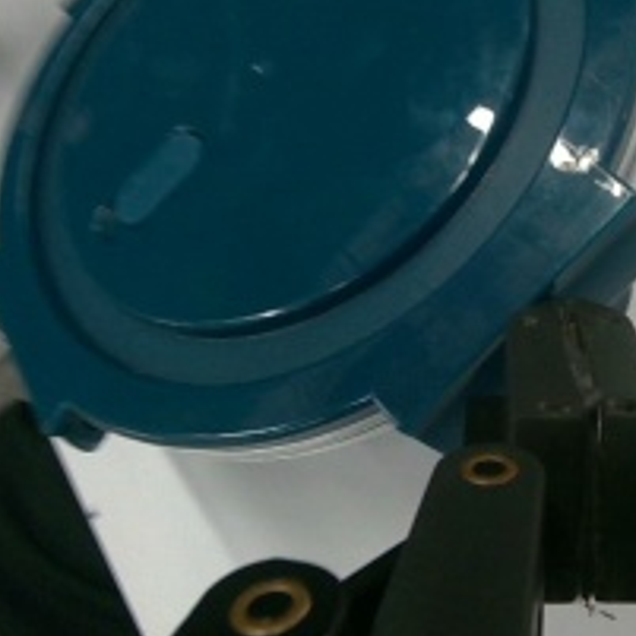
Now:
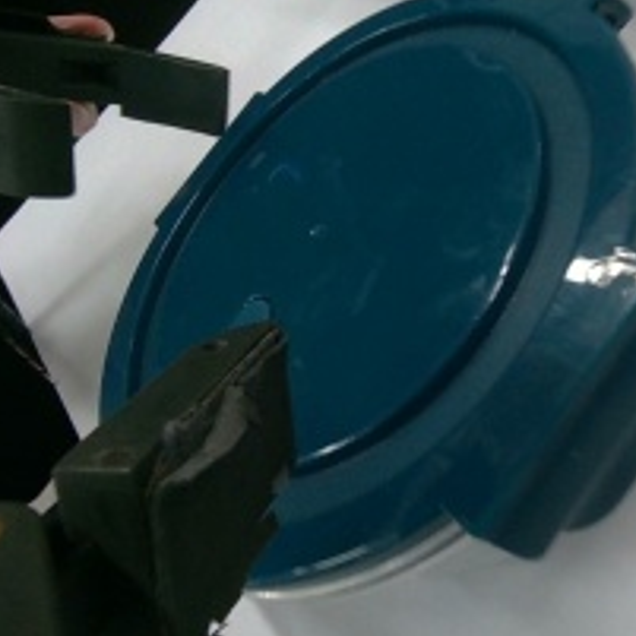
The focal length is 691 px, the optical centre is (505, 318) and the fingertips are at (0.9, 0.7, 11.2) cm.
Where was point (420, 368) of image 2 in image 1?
[367, 250]
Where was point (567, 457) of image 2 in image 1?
[507, 368]
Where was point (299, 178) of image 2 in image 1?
[243, 1]
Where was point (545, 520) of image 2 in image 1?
[469, 422]
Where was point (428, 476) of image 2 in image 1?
[364, 362]
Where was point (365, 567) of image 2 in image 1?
[287, 440]
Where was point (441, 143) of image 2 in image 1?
[421, 2]
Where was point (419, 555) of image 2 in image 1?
[343, 436]
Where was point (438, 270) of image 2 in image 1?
[399, 143]
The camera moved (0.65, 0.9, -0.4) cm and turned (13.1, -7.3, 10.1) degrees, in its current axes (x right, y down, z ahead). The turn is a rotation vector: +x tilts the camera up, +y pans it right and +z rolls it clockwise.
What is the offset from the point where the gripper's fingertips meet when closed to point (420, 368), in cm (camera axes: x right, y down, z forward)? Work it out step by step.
In image 1: (367, 250)
Lens distortion: small
With the camera's turn undone = (367, 250) rotated by (-13.1, 7.3, -10.1) degrees = (460, 425)
Parallax in y = 425 - 368 = 57 px
Pixels from centre = 425 - 318 = 107 px
Depth = (focal length × move down - pixels from centre × move ahead) / parallax = (691 × 0.9 - 107 × (-0.4)) / 57 = (621.9 - (-42.8)) / 57 = 664.7 / 57 = 11.7 cm
Right of the camera = (x - centre x) × depth / focal length = (420 - 505) × 11.7 / 691 = -1.4 cm
Down from the camera = (y - centre y) × depth / focal length = (368 - 318) × 11.7 / 691 = 0.8 cm
From the fingertips = (right, down, depth) - fingertips = (-1.4, 0.8, 11.7) - (0.9, 0.7, 11.2) = (-2.3, 0.1, 0.5) cm
Would the fingertips close on that exact spot? maybe
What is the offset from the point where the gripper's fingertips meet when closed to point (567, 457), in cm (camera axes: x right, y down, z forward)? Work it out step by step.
In image 1: (507, 368)
Lens distortion: small
With the camera's turn undone = (507, 368) rotated by (-13.1, 7.3, -10.1) degrees = (621, 524)
Parallax in y = 524 - 457 = 67 px
Pixels from centre = 524 - 318 = 206 px
Depth = (focal length × move down - pixels from centre × move ahead) / parallax = (691 × 0.9 - 206 × (-0.4)) / 67 = (621.9 - (-82.4)) / 67 = 704.3 / 67 = 10.5 cm
Right of the camera = (x - centre x) × depth / focal length = (567 - 505) × 10.5 / 691 = 0.9 cm
Down from the camera = (y - centre y) × depth / focal length = (457 - 318) × 10.5 / 691 = 2.1 cm
From the fingertips = (right, down, depth) - fingertips = (0.9, 2.1, 10.5) - (0.9, 0.7, 11.2) = (0.0, 1.4, -0.7) cm
Would the fingertips close on that exact spot? maybe
